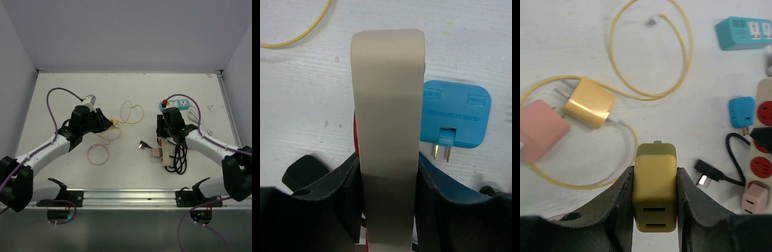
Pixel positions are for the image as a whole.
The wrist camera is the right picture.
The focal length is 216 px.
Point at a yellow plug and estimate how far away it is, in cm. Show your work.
Location: (655, 171)
Edges: (654, 142), (654, 232)
Apparent span = 232 - 142 = 90 px
True span ≈ 5.4 cm
Depth = focal length × true span / apparent span = 216 × 5.4 / 90 = 13.0 cm
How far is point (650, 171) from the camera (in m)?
0.12
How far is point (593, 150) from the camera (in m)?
0.25
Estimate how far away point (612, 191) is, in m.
0.10
